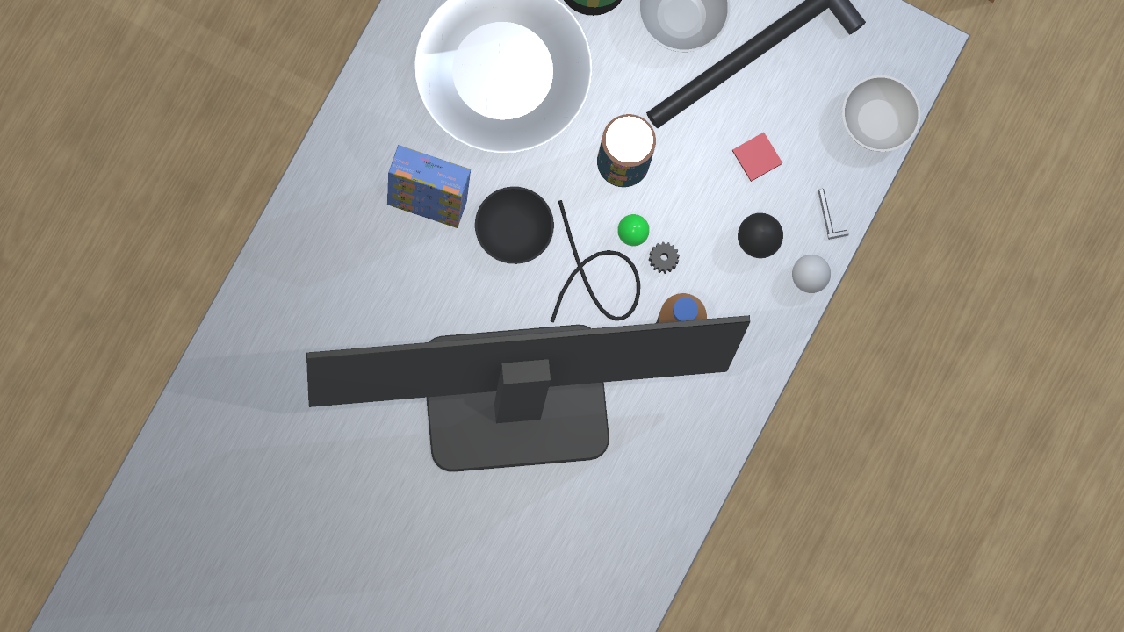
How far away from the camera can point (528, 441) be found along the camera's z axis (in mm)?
5384

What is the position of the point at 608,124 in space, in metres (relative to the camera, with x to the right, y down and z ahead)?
(0.056, -0.235, 5.356)

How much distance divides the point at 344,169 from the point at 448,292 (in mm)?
202

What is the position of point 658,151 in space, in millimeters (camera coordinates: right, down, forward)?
(120, -206, 5474)

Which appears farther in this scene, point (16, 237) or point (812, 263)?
point (16, 237)

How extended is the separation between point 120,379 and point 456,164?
1007 mm

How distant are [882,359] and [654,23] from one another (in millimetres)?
867

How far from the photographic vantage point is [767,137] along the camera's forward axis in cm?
547.8

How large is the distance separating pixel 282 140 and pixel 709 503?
1.097 metres

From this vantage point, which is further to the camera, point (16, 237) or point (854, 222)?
point (16, 237)

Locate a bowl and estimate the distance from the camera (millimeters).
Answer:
(514, 225), 5443 millimeters

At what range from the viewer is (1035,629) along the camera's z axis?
6106 millimetres

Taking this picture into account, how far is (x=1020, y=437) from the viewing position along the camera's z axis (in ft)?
20.205

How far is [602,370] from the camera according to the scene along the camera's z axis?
5.248 metres

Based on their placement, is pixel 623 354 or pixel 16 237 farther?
pixel 16 237

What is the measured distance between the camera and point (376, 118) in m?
5.465

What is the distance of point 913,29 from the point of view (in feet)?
18.113

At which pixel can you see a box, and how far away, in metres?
(428, 186), 5.272 metres

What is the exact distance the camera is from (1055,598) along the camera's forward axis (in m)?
6.116
